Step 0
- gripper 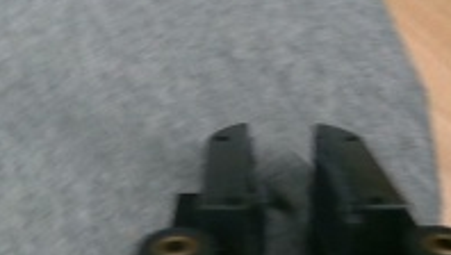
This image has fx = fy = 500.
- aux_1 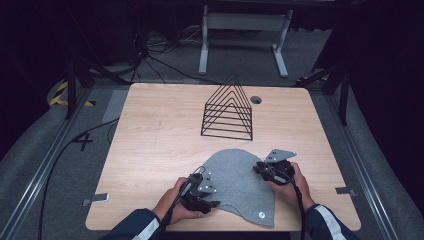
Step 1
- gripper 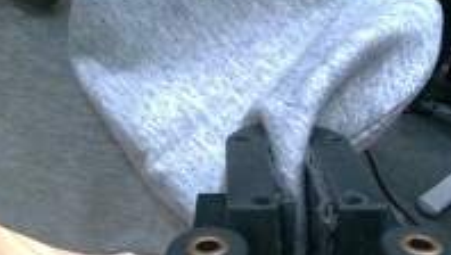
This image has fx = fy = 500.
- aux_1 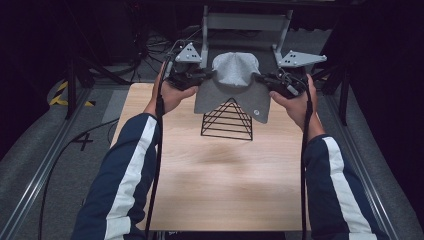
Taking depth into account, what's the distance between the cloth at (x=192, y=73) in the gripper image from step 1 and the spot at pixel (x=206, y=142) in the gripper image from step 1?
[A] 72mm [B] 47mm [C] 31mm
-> C
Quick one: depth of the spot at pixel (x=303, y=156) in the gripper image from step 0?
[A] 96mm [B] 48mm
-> A
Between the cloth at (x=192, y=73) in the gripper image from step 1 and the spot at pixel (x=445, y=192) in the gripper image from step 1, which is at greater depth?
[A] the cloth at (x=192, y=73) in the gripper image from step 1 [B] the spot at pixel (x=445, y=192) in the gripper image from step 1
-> B
